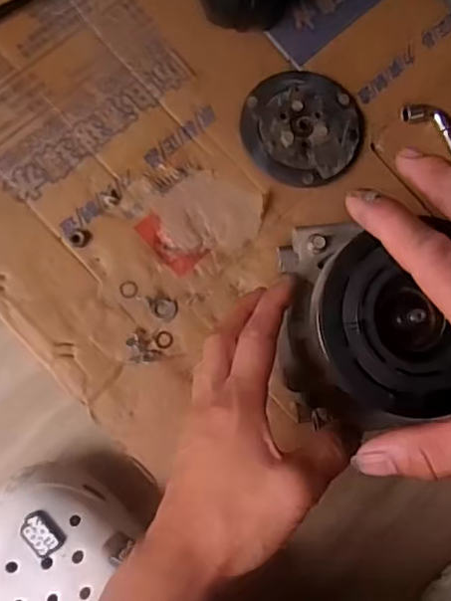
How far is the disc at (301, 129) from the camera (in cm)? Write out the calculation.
Edge pixels: (239, 129), (364, 129)
True size ≈ 10.7 cm
Size in the image = 364 - 239 = 125 px
Focal length ≈ 590 px
Distance from the camera = focal length · true size / size in the image = 590 · 10.7 / 125 = 50.5 cm
